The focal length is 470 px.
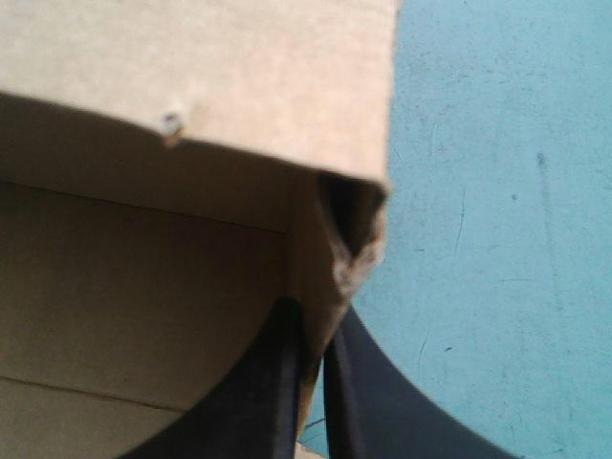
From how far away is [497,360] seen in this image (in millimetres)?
255

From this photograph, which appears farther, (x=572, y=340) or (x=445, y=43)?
(x=445, y=43)

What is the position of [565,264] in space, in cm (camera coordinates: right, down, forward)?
(15.5, 3.4, 28.3)

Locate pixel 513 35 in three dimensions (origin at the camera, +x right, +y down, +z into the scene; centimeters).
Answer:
(15.9, -13.1, 36.3)

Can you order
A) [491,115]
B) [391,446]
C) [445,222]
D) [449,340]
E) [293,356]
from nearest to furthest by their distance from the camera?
[391,446], [293,356], [449,340], [445,222], [491,115]

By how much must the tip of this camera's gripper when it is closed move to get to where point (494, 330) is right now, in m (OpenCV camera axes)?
(0.103, 0.036, 0.140)

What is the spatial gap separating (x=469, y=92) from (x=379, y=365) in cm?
29.1

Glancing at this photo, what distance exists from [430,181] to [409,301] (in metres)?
0.08

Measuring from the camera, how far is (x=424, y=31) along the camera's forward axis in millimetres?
358

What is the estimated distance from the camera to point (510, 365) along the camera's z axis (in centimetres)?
25.5

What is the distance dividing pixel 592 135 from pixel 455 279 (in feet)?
0.50

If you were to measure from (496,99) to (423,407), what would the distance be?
1.001 ft

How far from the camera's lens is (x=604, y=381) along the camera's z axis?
255 millimetres

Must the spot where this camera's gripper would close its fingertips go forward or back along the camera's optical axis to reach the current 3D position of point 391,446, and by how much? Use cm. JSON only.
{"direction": "back", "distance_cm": 6.1}

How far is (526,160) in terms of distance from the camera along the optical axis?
1.031ft

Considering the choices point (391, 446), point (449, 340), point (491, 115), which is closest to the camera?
point (391, 446)

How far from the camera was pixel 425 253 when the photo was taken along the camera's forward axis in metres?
0.28

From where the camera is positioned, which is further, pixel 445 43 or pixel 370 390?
pixel 445 43

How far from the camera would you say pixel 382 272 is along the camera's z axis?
0.892ft

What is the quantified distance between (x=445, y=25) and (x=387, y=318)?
232mm

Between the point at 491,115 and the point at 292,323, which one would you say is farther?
the point at 491,115

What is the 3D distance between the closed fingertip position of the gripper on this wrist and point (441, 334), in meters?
0.16

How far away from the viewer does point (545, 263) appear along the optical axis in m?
0.28

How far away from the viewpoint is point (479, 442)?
62mm

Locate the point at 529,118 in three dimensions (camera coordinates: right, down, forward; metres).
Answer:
(0.155, -0.062, 0.330)

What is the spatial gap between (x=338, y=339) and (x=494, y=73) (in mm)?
309

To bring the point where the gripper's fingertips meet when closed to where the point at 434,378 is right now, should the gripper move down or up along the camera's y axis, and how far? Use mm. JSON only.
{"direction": "down", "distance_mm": 57}
